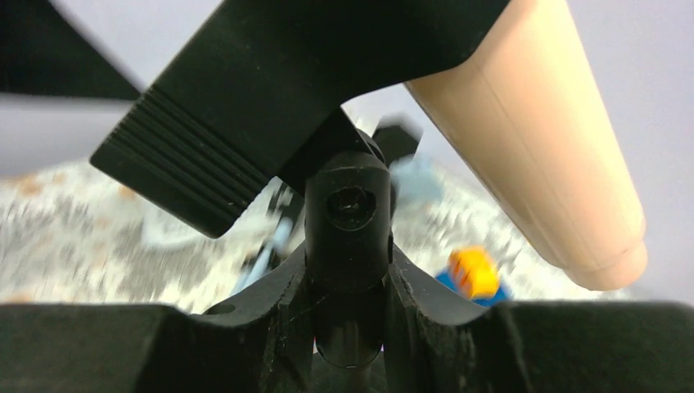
farther one between the spot at <547, 282> and the spot at <316, 291>: spot at <547, 282>
the spot at <41, 204> depth value (centimetres): 50.3
spatial distance the spot at <444, 317> to the spot at <316, 291> (centimetres): 4.5
deeper of the spot at <60, 38> and the spot at <375, 336>: spot at <60, 38>
the spot at <308, 236> distance from viewpoint (centimetres): 9.5
